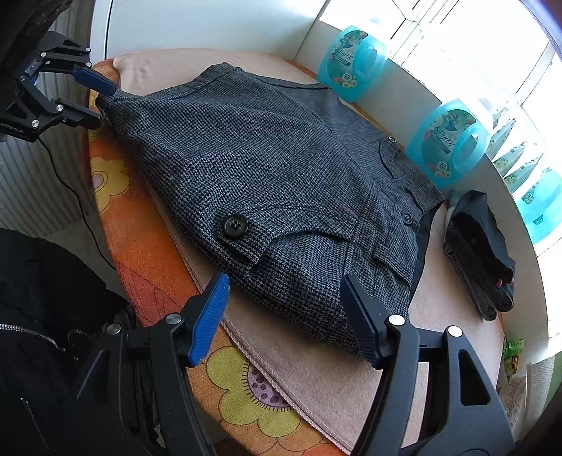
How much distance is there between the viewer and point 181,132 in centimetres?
16.8

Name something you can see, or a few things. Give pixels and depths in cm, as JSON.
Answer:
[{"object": "black button", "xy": [235, 225], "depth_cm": 14.3}]

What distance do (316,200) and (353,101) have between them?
490 mm

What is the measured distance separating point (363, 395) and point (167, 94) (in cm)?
38.9

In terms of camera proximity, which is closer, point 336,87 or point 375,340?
point 375,340

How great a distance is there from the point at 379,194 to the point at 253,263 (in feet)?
0.596

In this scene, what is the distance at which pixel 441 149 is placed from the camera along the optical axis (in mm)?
379

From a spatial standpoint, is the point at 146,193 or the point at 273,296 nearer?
the point at 273,296

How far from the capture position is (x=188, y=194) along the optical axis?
141 mm

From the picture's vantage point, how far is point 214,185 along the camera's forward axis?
0.510 ft

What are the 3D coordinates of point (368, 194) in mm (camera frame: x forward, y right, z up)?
(224, 97, 31)

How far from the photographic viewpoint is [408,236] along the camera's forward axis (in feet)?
0.686

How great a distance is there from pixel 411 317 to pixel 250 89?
35.5 centimetres

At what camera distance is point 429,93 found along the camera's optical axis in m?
0.386

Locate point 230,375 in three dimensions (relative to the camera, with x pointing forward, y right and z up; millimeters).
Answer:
(111, -32, -99)

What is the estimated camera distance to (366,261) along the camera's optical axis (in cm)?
18.2

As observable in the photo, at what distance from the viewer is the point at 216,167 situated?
162mm
